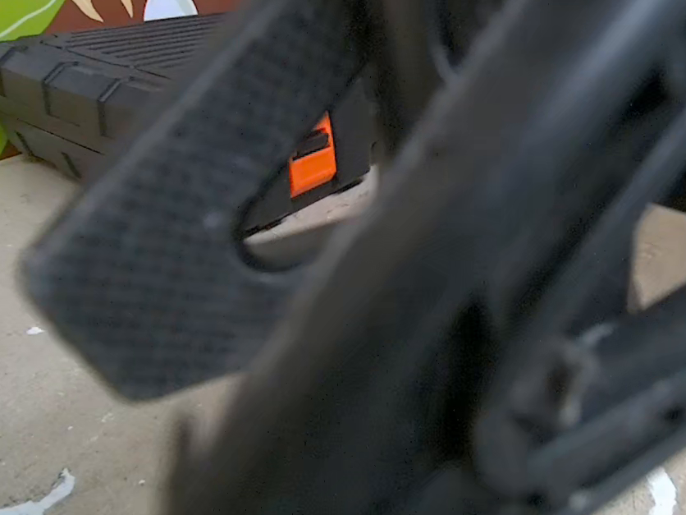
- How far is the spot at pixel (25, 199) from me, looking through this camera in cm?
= 44.6
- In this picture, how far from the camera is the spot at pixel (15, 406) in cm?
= 26.5
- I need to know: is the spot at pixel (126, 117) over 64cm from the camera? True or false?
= false
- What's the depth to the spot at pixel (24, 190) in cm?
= 46.2
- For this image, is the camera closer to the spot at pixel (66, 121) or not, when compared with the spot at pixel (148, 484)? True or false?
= false
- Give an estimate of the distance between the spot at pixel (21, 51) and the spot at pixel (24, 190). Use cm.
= 9.2
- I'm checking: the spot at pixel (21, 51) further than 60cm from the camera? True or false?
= false
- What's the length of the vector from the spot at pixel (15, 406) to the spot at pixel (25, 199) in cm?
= 21.8
